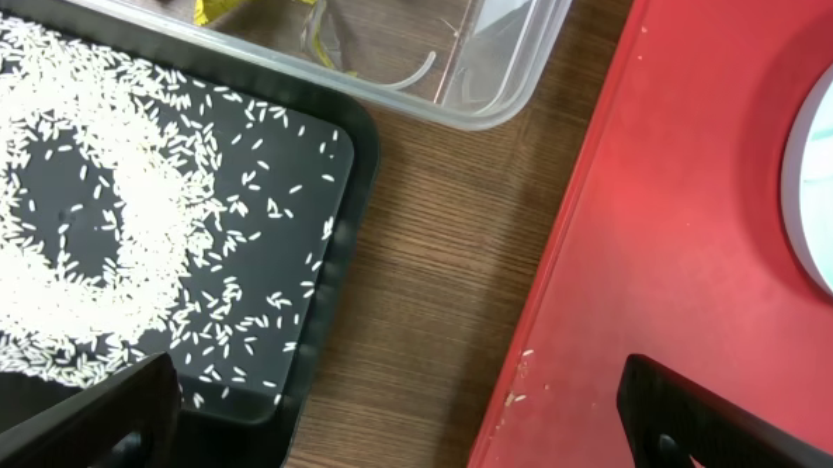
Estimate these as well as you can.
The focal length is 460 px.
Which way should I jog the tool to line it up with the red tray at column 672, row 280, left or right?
Right.

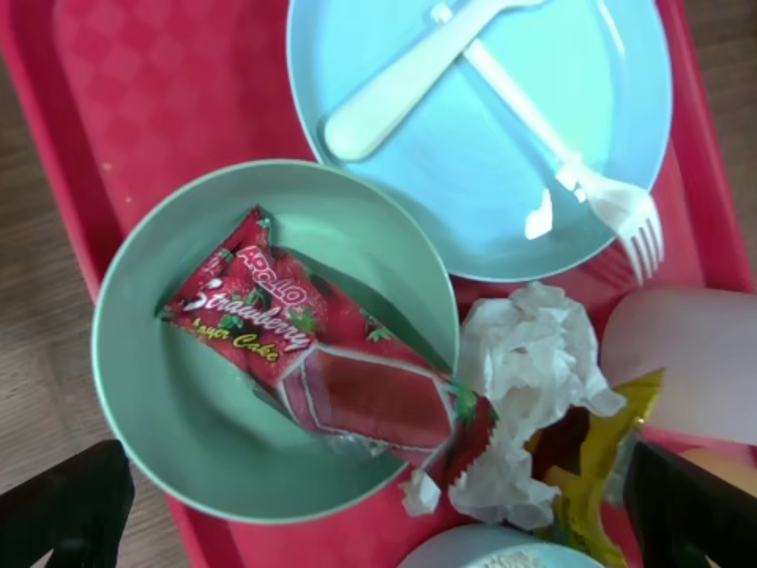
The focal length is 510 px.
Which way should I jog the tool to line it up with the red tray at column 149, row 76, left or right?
Left.

